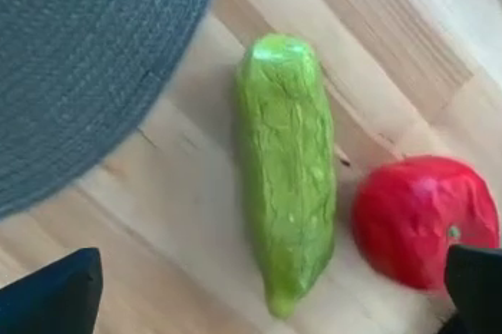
With the camera turned upside down around its lens axis, which side of the red tomato near 426,220 would the green pepper near 286,172 be on, right or left? -> Right
If the wrist camera rolled 180 degrees about its lens axis, on which side of the green pepper near 286,172 would the red tomato near 426,220 appear, left or right? -> Left
